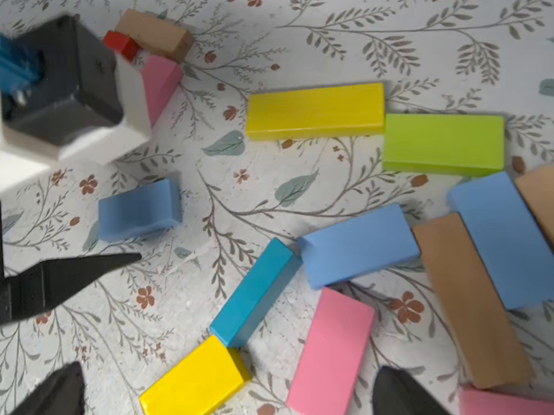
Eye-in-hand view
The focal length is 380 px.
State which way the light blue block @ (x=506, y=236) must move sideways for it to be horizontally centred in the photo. left
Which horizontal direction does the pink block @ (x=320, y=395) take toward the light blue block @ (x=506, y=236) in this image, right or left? right
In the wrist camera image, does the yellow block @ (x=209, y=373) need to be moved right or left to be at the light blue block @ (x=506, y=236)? right
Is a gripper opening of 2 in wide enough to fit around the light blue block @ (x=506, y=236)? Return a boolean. true
